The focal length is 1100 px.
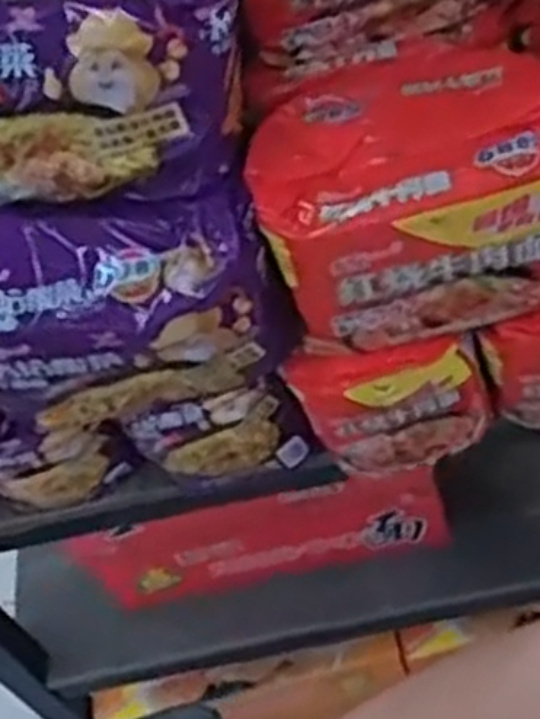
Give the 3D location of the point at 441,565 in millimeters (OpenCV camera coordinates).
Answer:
(172, 205, 1111)

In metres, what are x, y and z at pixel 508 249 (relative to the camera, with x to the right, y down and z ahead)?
(0.149, -0.069, 0.679)

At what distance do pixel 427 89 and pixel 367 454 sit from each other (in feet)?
0.888

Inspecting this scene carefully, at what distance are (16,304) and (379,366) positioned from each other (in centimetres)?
24.4

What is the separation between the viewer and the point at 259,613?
1.130 meters

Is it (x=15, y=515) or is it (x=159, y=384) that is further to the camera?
(x=15, y=515)

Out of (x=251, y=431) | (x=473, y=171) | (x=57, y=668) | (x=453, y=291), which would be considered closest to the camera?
(x=473, y=171)

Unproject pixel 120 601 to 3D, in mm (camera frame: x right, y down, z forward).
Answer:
(-150, 243, 1146)

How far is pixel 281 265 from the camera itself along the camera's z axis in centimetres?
68.8

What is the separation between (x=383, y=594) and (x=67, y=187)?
607 millimetres

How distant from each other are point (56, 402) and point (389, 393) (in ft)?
0.723

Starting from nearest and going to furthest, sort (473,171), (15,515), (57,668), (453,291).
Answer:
(473,171), (453,291), (15,515), (57,668)

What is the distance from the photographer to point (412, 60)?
733mm

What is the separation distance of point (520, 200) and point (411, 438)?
0.225 metres

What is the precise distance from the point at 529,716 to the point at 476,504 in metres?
0.689

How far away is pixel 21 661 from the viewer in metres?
1.109

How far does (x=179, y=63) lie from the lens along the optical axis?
0.624 meters

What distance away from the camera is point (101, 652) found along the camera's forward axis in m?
1.147

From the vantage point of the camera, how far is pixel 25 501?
0.873 meters

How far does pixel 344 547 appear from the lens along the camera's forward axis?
3.635 feet

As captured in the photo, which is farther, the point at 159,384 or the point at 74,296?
the point at 159,384

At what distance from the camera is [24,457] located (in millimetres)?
799

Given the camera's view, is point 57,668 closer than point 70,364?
No
